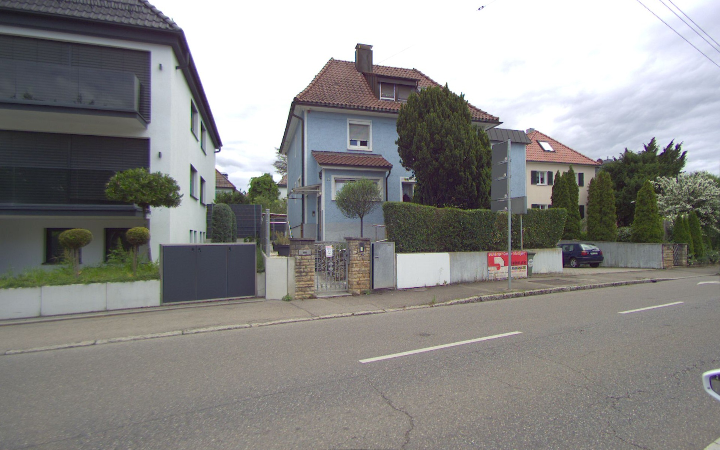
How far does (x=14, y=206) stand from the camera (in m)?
9.51

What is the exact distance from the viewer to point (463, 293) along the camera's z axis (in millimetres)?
9226

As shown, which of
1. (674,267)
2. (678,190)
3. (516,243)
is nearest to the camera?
(516,243)

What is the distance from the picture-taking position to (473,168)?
14.4 m

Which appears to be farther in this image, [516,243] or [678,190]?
[678,190]

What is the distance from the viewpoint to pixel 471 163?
1332cm

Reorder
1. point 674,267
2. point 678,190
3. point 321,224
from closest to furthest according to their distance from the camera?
point 321,224 → point 674,267 → point 678,190

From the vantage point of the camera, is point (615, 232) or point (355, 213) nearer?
point (355, 213)

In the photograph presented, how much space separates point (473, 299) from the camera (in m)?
8.95

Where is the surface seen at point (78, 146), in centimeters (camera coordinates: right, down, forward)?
(-853, -235, 1106)

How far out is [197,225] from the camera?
693 inches

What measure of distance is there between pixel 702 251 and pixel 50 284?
98.2 ft

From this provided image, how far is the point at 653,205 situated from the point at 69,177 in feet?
86.8

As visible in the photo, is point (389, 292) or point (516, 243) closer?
point (389, 292)

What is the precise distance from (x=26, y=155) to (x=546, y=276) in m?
16.6

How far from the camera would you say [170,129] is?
39.3ft

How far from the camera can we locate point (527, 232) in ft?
48.2

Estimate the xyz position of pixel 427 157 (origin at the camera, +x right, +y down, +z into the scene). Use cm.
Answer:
(233, -244, 1333)

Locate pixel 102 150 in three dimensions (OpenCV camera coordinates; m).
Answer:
(-7.92, -2.26, 11.21)

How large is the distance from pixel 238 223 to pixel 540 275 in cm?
1515

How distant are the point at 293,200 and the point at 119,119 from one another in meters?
10.7

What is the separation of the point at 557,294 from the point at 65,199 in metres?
13.2

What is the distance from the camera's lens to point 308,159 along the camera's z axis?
17742mm
